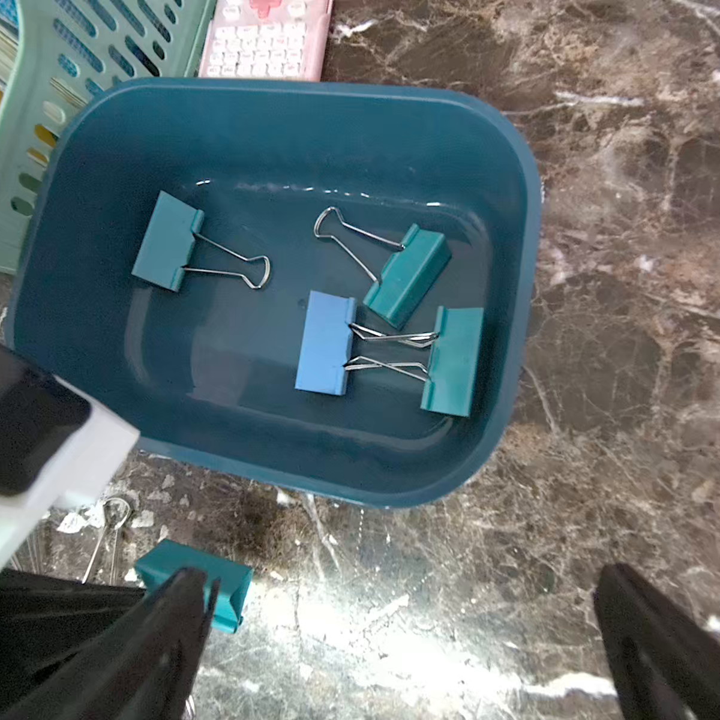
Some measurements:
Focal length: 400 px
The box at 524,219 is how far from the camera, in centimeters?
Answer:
16
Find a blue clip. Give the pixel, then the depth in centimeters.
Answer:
324,342, 22 cm
